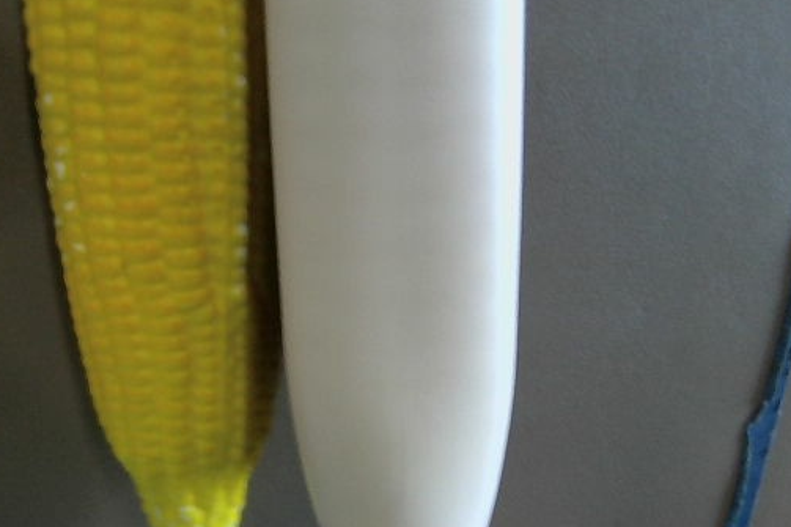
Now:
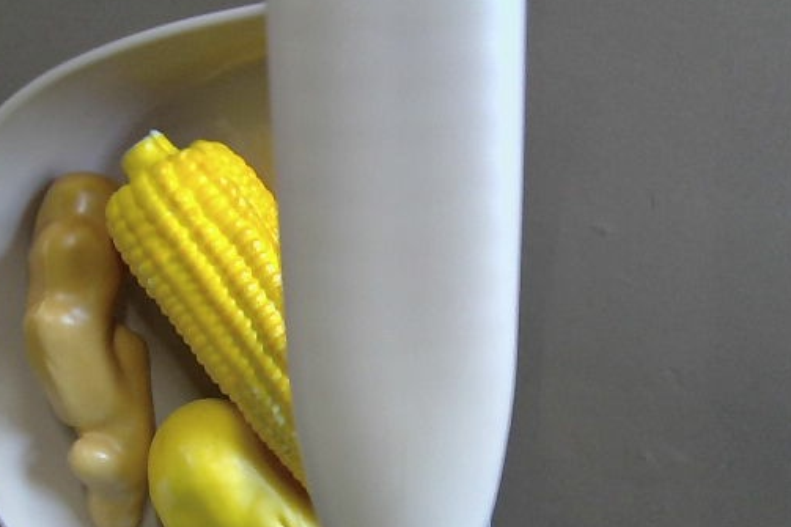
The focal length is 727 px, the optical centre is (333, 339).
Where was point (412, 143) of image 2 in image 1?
moved
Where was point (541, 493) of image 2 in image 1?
out of view
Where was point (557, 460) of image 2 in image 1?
out of view
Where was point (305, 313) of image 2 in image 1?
moved
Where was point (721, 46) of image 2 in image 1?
out of view
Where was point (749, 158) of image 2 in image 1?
out of view
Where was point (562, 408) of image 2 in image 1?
out of view
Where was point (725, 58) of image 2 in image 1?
out of view
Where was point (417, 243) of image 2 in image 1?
moved
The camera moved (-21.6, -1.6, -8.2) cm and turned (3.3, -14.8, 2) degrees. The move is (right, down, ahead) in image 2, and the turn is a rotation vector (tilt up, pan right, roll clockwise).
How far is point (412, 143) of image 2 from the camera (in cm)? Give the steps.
Match in image 1: it moved, so can't triangulate
Depth by eye ≈ 9.8 cm
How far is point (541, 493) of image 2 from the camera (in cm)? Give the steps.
Match in image 1: out of view, so can't triangulate
Depth by eye ≈ 30.2 cm
